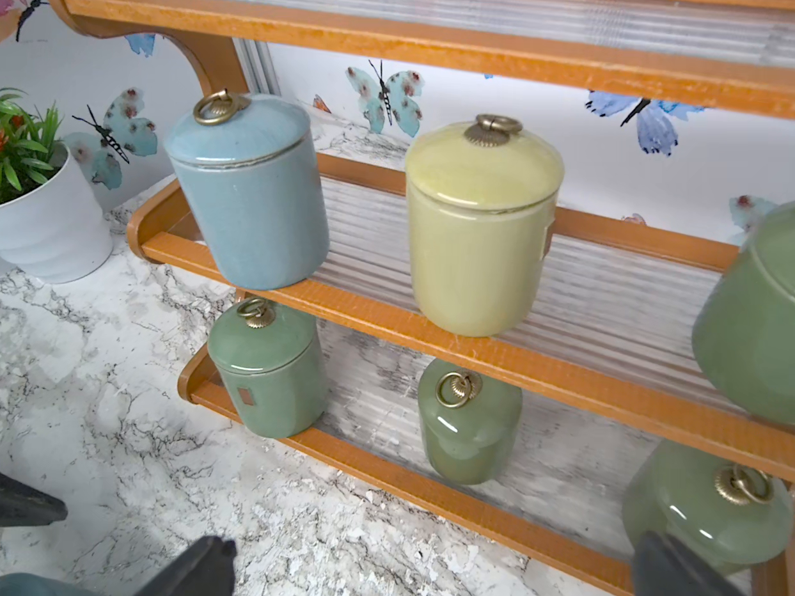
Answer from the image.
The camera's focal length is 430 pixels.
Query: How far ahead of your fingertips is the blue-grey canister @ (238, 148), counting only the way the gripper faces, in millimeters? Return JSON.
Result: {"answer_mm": 167}
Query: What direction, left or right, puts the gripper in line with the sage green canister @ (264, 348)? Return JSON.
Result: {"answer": "left"}
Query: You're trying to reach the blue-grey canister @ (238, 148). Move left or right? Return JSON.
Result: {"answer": "left"}
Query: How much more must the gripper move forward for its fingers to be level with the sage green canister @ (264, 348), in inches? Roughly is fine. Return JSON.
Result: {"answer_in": 8}
